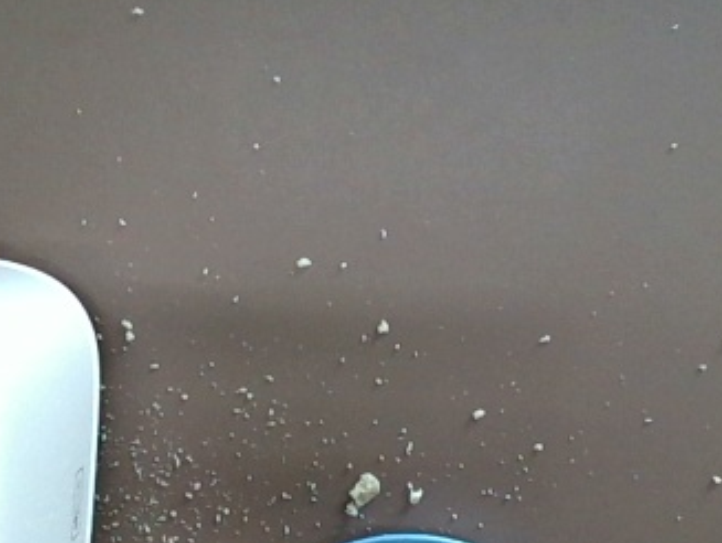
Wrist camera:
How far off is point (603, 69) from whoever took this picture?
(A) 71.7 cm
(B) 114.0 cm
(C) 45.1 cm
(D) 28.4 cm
(C) 45.1 cm
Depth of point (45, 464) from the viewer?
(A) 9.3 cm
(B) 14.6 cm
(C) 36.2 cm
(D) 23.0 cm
(C) 36.2 cm
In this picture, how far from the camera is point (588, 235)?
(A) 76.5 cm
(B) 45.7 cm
(B) 45.7 cm
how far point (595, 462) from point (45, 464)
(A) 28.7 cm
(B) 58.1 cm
(A) 28.7 cm
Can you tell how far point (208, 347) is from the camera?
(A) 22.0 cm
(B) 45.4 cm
(B) 45.4 cm
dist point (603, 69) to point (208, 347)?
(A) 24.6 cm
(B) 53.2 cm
(A) 24.6 cm
